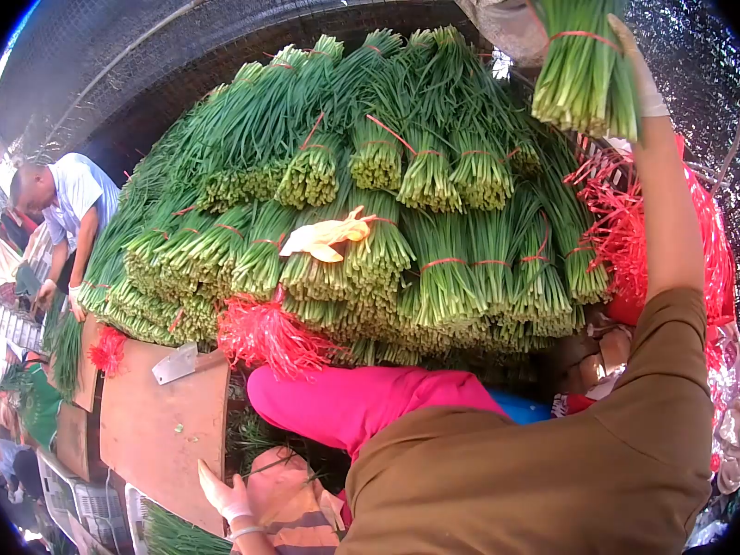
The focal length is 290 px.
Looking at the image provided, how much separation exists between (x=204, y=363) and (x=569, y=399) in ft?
2.666

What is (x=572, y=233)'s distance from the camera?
430mm

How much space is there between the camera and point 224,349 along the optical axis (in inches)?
21.26

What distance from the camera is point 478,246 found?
48.2 cm

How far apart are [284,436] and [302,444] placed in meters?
0.086

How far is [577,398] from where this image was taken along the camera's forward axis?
428 mm

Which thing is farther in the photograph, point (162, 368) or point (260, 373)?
point (162, 368)

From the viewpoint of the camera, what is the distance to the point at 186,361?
570 millimetres

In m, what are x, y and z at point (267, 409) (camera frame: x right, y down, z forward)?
(-0.192, 0.245, 0.465)

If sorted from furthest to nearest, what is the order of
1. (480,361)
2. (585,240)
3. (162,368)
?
(480,361) → (162,368) → (585,240)

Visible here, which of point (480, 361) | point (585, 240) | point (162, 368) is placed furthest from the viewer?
point (480, 361)

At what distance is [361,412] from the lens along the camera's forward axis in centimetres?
44.7

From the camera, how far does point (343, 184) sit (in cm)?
54.9

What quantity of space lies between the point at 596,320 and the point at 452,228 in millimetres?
395

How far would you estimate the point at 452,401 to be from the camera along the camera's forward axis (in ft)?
1.421

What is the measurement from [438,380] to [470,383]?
0.206 ft

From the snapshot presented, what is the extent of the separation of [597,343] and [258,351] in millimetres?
710

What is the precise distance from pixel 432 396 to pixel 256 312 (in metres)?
0.345

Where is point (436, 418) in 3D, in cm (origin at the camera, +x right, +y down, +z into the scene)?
(9.6, 20.4, 36.7)

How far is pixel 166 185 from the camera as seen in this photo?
2.332 ft

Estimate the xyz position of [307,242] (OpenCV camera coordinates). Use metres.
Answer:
(-0.108, -0.059, 0.477)

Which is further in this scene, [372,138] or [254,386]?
[372,138]

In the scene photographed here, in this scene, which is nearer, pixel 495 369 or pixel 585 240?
pixel 585 240
